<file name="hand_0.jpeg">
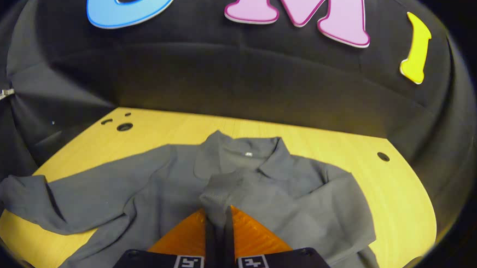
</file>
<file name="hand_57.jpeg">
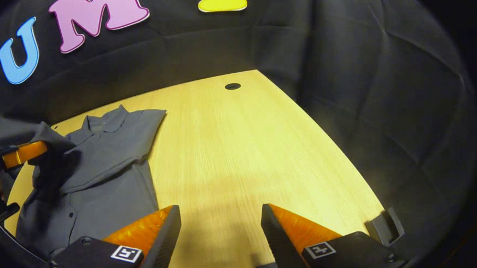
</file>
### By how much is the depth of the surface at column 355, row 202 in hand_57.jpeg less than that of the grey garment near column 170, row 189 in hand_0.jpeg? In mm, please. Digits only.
64

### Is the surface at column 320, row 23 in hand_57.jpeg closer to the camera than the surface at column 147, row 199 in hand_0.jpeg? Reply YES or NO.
NO.

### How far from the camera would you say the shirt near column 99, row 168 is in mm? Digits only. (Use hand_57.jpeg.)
293

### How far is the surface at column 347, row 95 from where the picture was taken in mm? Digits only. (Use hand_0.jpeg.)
440

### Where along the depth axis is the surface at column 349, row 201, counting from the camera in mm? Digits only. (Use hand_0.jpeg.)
269

